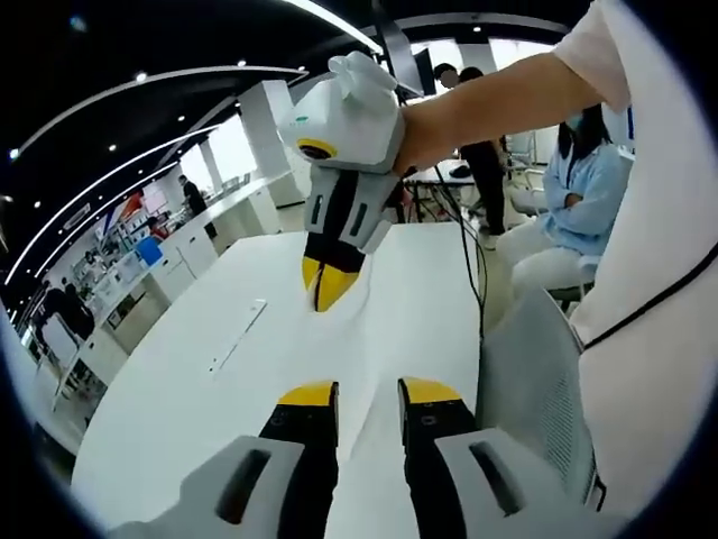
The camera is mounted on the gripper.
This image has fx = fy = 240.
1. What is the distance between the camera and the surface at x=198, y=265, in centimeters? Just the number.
208.7
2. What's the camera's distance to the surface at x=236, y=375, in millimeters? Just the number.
461
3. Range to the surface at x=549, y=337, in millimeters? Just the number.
245
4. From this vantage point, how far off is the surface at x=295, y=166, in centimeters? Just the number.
351.7
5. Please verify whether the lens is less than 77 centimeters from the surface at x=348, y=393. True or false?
True
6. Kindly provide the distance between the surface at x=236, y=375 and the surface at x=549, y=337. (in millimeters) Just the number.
623
